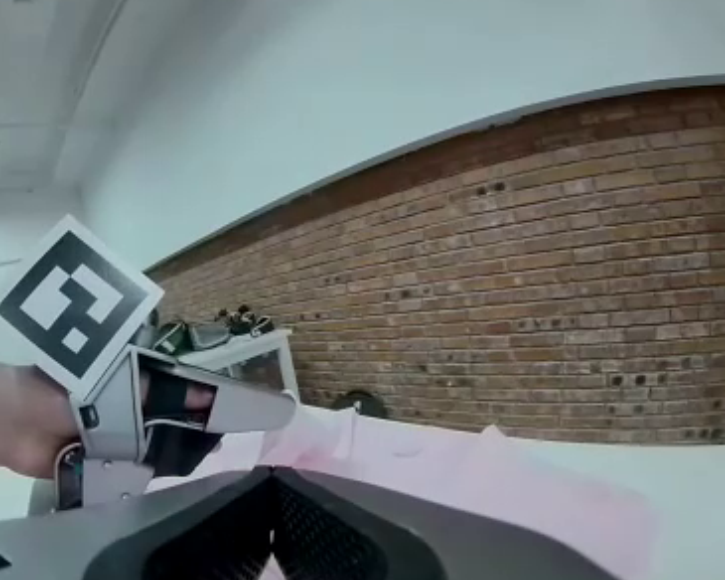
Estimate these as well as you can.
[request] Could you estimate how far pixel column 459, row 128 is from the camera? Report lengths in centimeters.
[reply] 108 cm
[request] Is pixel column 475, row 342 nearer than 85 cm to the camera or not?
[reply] No
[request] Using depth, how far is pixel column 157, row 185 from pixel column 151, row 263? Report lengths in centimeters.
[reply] 69 cm
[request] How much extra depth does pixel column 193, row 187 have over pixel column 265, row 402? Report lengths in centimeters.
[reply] 159 cm
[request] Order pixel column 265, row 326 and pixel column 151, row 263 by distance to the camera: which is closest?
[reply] Pixel column 265, row 326
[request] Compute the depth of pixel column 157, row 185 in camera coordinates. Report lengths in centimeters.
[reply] 196 cm
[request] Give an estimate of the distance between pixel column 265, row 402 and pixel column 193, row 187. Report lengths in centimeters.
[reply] 205 cm
